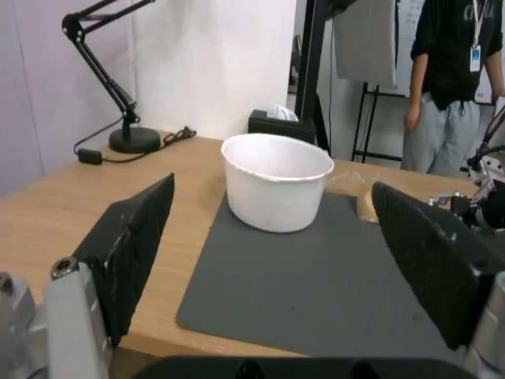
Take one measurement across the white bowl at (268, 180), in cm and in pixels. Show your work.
Real size ≈ 18.1 cm
Opposite edges: (225, 166), (320, 198)
Size in pixels = √((320 - 225)² + (198 - 166)²) = 100 px
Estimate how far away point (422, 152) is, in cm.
176.0
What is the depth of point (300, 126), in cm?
75.2
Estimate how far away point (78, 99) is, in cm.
90.4
